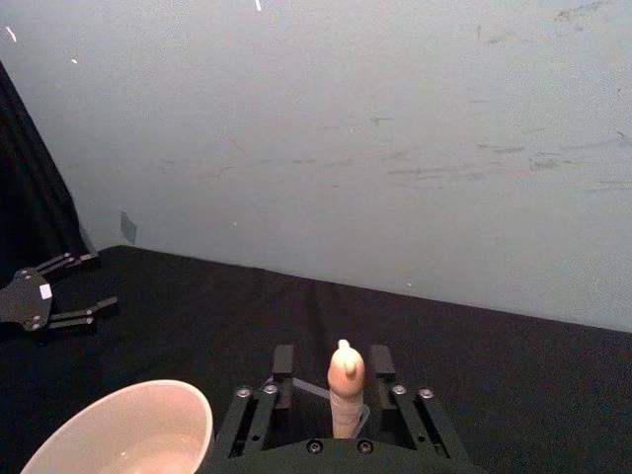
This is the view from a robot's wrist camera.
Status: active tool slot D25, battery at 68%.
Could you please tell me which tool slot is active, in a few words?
Tool slot D25
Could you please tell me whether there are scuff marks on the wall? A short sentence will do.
Yes, there are dark scuff marks on the wall.
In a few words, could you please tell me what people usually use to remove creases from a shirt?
A clothes iron
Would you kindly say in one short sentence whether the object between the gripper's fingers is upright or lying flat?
The object between the fingers is upright.
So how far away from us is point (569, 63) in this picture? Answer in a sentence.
Seen from the camera, point (569, 63) lies at a depth of 308 millimeters.
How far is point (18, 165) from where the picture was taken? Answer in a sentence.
The distance between the lens and point (18, 165) is 840 millimeters.
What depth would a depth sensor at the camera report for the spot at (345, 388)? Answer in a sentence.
The range from the camera to the spot at (345, 388) is 163 millimeters.
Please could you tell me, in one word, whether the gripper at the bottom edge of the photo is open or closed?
Open
